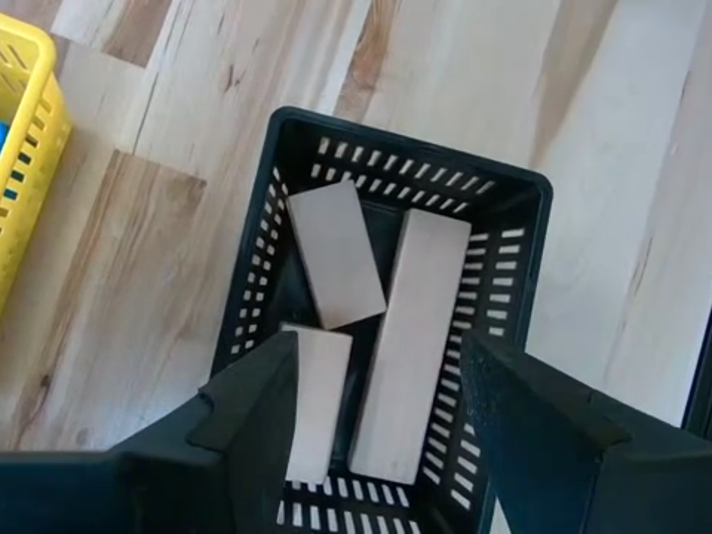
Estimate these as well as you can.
Work out whether the spot at (530, 114) or the black tray seen at (515, 267) is the more distant one.

the spot at (530, 114)

Need to know the nearer one: the spot at (567, 309) or the spot at (28, 264).

the spot at (28, 264)

the depth at the spot at (503, 43)? Round it.

0.25 m

What's the z-distance of the spot at (381, 383) from the camera? Round it.

0.21 m

What's the camera depth reading for the spot at (408, 254)? Round it.

0.22 m

Find the distance between the black tray seen at (515, 267) and the spot at (381, 383). Round it.

0.08 m

Give the 3D distance separating the spot at (183, 140) and the spot at (530, 114). Round it.

0.17 m

